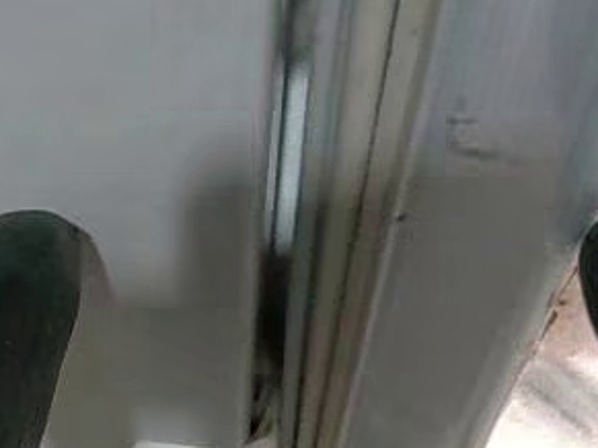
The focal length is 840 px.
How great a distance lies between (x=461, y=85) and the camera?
0.09 meters

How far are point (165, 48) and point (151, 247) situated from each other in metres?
0.03

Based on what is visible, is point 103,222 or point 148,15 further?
point 103,222

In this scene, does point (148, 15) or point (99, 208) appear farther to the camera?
point (99, 208)

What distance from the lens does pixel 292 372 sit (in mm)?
143

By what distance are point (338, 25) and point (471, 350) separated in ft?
0.19

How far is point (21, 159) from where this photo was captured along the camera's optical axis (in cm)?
10.5

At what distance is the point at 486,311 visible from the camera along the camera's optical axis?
0.387ft

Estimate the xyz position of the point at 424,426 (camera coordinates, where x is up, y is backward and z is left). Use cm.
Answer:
(-3.4, -14.3, -2.1)

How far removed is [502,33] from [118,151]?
4.7 cm

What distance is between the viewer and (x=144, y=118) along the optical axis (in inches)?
3.89

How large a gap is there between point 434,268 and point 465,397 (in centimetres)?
3.2

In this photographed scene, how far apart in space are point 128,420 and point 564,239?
8.5 cm

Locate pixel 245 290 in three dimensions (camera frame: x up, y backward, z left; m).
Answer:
(-0.010, -0.123, 0.008)

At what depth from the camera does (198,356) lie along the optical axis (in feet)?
0.44

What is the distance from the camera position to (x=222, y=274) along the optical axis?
119mm

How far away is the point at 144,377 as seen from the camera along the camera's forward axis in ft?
0.46

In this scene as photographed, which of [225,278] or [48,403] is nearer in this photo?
[48,403]

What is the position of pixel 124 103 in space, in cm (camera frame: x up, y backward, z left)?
(1.4, -9.8, 2.0)

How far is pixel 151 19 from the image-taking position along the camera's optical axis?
0.294ft

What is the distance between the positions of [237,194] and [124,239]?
1.8cm
